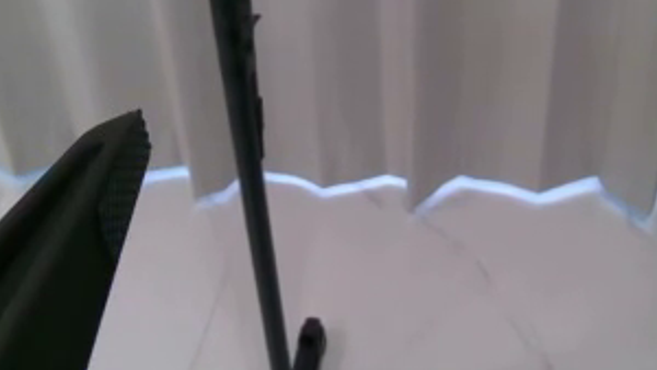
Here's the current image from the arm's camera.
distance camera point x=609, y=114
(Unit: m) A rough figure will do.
1.27 metres

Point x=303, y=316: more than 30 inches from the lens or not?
yes

